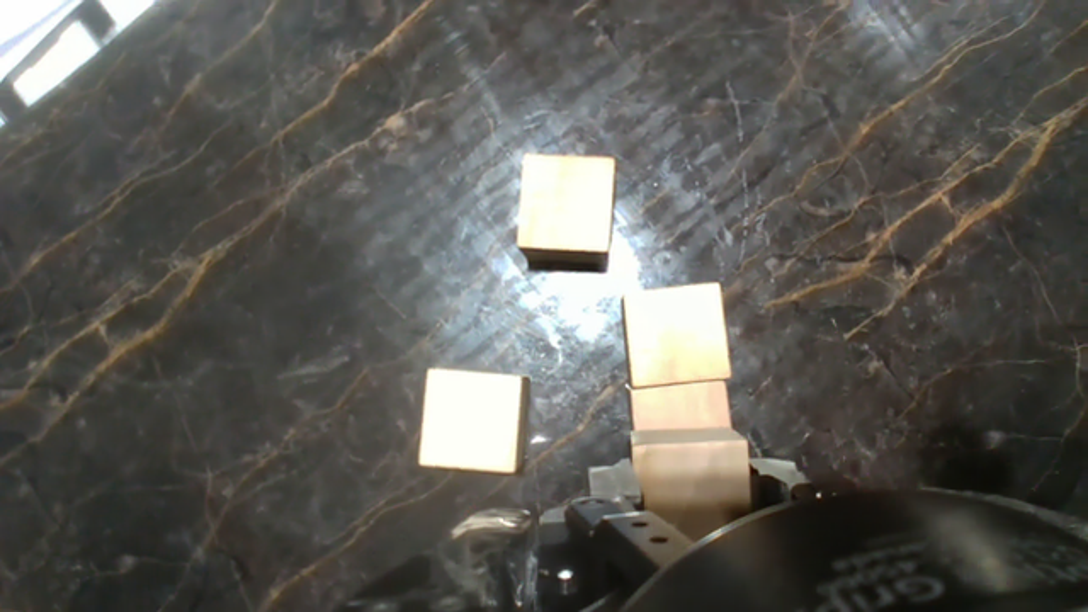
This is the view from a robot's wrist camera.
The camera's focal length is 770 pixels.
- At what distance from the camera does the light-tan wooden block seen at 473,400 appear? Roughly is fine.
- Depth: 24cm.
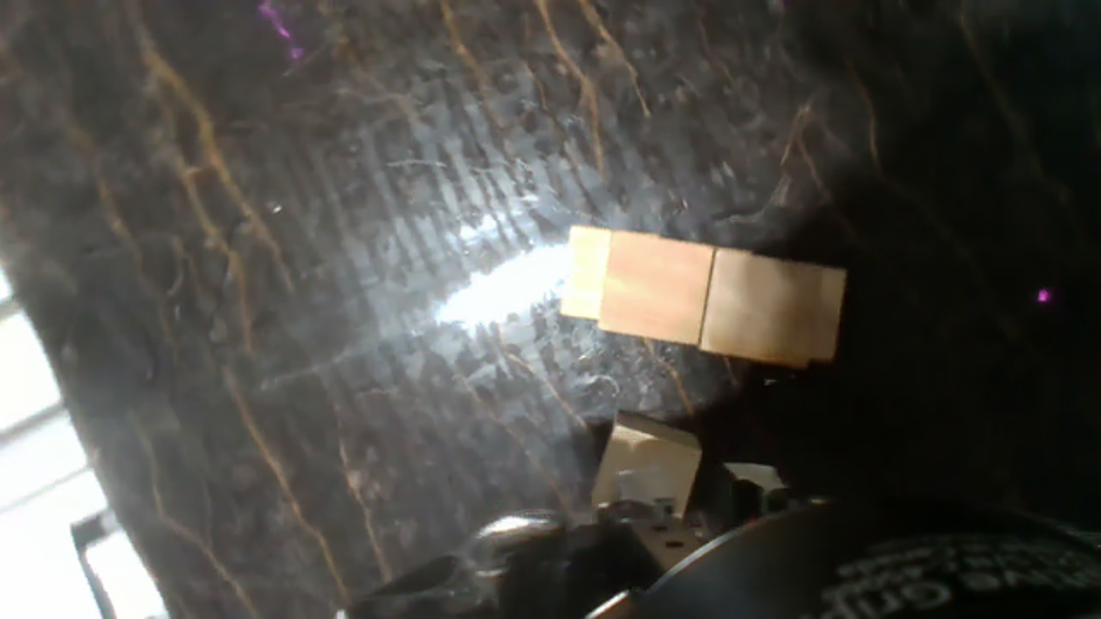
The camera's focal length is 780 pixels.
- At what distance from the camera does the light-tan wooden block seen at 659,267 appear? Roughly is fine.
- Depth: 22cm.
